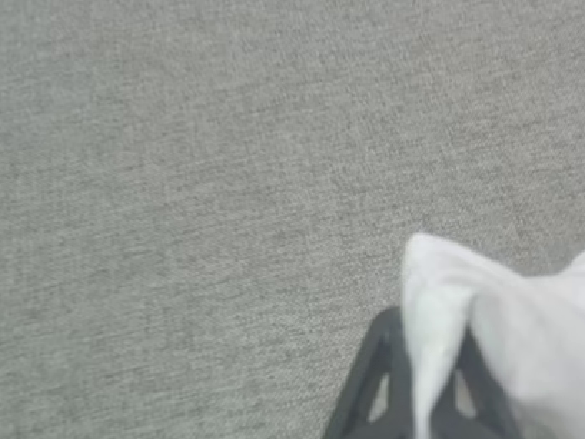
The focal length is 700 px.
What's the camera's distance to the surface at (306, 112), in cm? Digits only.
22
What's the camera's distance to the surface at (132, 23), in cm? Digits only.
26
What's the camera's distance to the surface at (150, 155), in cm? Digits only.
22
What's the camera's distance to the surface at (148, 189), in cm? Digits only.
22
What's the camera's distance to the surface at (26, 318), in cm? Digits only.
20
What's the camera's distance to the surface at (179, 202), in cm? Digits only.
21
